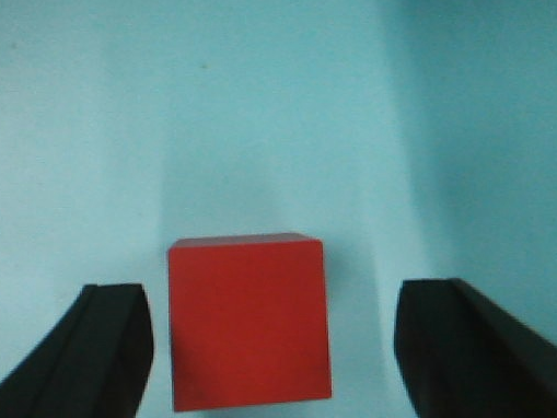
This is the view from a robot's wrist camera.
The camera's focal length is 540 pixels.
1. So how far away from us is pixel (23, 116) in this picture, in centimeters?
15.4 centimetres
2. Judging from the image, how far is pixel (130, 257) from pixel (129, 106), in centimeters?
4.5 centimetres
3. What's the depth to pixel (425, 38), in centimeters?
16.8 centimetres
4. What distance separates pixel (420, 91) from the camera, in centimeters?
16.7 centimetres
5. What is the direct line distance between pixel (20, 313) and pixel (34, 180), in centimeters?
3.8 centimetres
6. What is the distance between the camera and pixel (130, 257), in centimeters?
15.7 centimetres
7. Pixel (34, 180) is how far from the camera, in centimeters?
15.4 centimetres
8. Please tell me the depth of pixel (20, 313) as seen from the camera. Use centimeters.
15.3 centimetres
